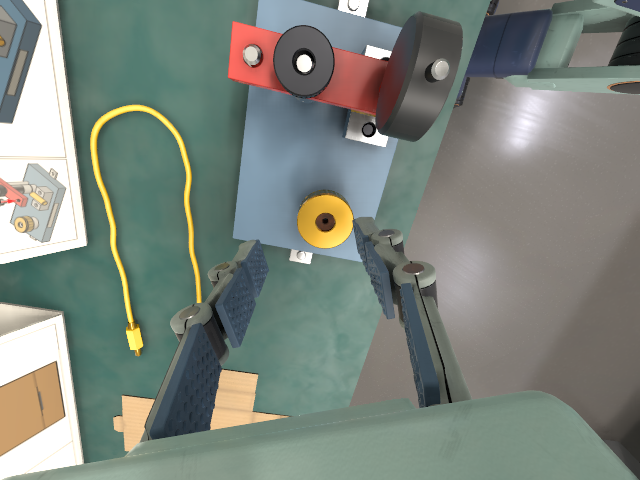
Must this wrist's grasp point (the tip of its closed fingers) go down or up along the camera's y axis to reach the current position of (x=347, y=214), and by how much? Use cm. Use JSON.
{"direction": "up", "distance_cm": 3.3}

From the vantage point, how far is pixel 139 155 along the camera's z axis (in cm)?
26.7

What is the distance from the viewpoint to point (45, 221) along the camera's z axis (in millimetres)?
257

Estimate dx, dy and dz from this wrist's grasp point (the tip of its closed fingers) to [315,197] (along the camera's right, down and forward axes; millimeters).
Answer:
(3, -46, 58)

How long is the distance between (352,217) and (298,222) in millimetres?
45

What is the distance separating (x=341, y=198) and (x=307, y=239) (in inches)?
1.78

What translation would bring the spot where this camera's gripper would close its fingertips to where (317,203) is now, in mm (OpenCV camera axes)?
(5, -41, 60)

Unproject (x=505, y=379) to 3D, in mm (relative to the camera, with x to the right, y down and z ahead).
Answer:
(970, 730, 1474)

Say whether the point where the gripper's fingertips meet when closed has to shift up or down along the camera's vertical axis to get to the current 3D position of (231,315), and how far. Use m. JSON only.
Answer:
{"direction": "down", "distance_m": 0.022}

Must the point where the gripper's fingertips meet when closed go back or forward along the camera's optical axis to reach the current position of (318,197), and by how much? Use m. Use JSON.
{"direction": "forward", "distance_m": 0.058}

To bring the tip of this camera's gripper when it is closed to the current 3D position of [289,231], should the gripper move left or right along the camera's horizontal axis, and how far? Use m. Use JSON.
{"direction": "left", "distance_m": 0.023}

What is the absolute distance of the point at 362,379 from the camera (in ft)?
4.76

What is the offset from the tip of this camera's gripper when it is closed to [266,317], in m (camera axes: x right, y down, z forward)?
(-0.057, 0.081, 0.168)

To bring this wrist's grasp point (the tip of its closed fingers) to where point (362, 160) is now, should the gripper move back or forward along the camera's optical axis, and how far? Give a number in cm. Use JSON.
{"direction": "forward", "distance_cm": 8.2}

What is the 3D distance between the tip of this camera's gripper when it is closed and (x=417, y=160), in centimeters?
17.1

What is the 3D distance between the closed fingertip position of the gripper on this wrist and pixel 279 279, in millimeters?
158

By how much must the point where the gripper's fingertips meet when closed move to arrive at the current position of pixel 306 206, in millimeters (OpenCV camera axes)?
(-4, -39, 61)

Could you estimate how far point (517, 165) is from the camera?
107.0 centimetres

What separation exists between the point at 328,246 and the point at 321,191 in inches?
1.87

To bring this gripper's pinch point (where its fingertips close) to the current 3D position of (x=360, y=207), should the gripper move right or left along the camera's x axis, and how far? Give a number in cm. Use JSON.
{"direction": "right", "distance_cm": 4.5}
